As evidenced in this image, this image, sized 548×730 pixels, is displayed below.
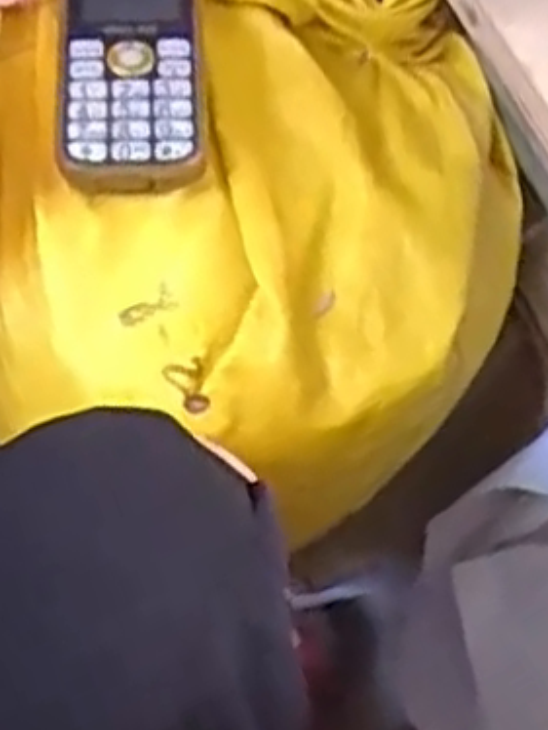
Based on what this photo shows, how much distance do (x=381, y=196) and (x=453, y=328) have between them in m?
0.070

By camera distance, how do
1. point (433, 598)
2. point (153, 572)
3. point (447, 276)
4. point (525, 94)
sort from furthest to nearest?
point (433, 598), point (447, 276), point (525, 94), point (153, 572)

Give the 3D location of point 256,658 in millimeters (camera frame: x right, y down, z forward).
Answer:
(-5, 91, 375)

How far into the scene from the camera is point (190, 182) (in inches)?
19.02

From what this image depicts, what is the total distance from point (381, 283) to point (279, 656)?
0.174m

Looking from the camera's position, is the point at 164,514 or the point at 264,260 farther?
the point at 264,260

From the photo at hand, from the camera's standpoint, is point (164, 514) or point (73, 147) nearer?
point (164, 514)

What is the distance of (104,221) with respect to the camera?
47.9 centimetres

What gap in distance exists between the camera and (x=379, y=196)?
51.2cm

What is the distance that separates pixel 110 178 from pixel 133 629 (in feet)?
0.612

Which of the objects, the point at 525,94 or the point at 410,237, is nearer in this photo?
the point at 525,94

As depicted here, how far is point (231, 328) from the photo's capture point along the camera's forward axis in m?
0.472

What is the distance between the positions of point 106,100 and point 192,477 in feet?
0.616

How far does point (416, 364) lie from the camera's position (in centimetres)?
48.1

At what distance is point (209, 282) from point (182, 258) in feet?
0.047

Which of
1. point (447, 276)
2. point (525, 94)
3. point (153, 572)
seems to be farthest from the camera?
point (447, 276)

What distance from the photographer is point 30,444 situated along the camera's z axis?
37.5 cm

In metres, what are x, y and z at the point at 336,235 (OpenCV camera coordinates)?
(0.027, -0.055, 0.500)

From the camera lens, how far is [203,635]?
37.2 cm

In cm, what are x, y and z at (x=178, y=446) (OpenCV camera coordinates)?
(-2.9, 2.5, 37.5)

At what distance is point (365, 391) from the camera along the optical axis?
1.567 ft

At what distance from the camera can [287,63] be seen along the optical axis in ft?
1.802

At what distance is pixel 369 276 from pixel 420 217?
3.9 cm
